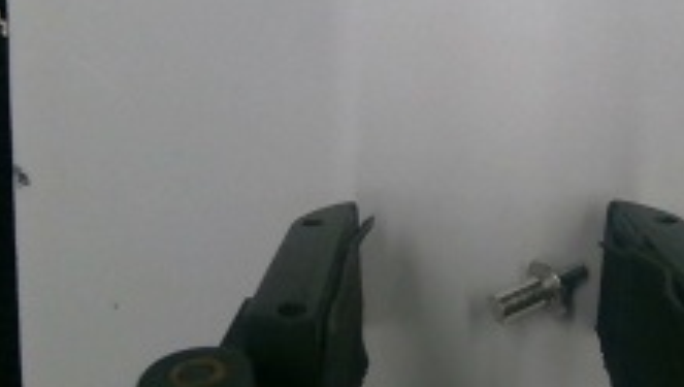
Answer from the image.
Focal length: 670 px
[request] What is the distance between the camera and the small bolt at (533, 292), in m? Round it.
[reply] 0.11
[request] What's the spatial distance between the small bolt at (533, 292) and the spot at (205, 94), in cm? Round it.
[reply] 6
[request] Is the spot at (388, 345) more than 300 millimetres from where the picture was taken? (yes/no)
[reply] No.
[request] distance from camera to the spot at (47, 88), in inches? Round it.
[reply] 5
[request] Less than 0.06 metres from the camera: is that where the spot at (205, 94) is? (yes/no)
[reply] No.
